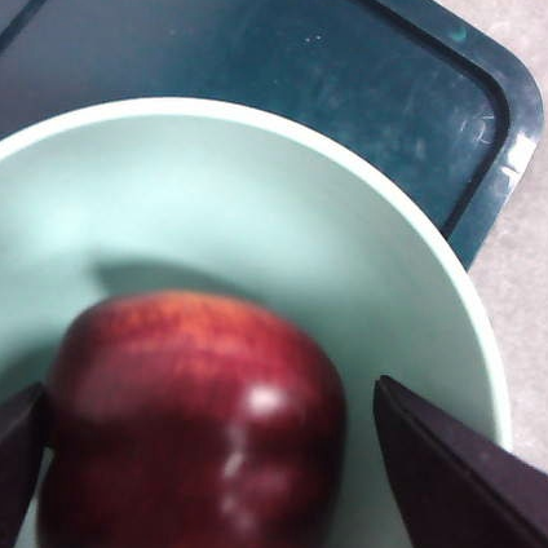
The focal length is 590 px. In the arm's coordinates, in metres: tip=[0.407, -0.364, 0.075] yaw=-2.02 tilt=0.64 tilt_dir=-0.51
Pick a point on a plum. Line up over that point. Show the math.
Plum: at (191, 436)
Spot straight below the gripper: (218, 396)
Offset right in the picture ≈ -0.006 m
Offset up in the picture ≈ -0.008 m
Picture right, in the arm's axes = (cos(yaw), sin(yaw)) = (cos(-2.02), sin(-2.02)) = (-0.434, -0.901)
Picture up, in the arm's axes = (-sin(yaw), cos(yaw)) = (0.901, -0.434)
Move = offset right · picture right + offset up · picture up = -0.006 · (-0.434, -0.901) + (-0.008) · (0.901, -0.434) = (-0.005, 0.009) m
Target = tip + move = (0.407, -0.364) + (-0.005, 0.009) = (0.402, -0.355) m
Length of the move = √((-0.005)² + 0.009²) = 0.010 m
Already lined up (within 0.02 m)? 0.010 < 0.02, so yes
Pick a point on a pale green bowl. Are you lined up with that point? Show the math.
Pale green bowl: at (179, 177)
Spot straight below the gripper: (218, 396)
Offset right in the picture ≈ -0.008 m
Offset up in the picture ≈ 0.047 m
Picture right, in the arm's axes = (cos(yaw), sin(yaw)) = (cos(-2.02), sin(-2.02)) = (-0.434, -0.901)
Picture up, in the arm's axes = (-sin(yaw), cos(yaw)) = (0.901, -0.434)
Move = offset right · picture right + offset up · picture up = -0.008 · (-0.434, -0.901) + 0.047 · (0.901, -0.434) = (0.046, -0.013) m
Target = tip + move = (0.407, -0.364) + (0.046, -0.013) = (0.453, -0.377) m
Length of the move = √(0.046² + (-0.013)²) = 0.048 m
Lined up (within 0.02 m)? 0.048 ≥ 0.02, so no
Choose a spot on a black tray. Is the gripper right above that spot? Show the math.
Black tray: at (308, 35)
Spot straight below the gripper: (218, 396)
Offset right in the picture ≈ 0.031 m
Offset up in the picture ≈ 0.111 m
Picture right, in the arm's axes = (cos(yaw), sin(yaw)) = (cos(-2.02), sin(-2.02)) = (-0.434, -0.901)
Picture up, in the arm's axes = (-sin(yaw), cos(yaw)) = (0.901, -0.434)
Move = offset right · picture right + offset up · picture up = 0.031 · (-0.434, -0.901) + 0.111 · (0.901, -0.434) = (0.087, -0.076) m
Target = tip + move = (0.407, -0.364) + (0.087, -0.076) = (0.494, -0.440) m
Length of the move = √(0.087² + (-0.076)²) = 0.116 m
Lined up (within 0.02 m)? 0.116 ≥ 0.02, so no
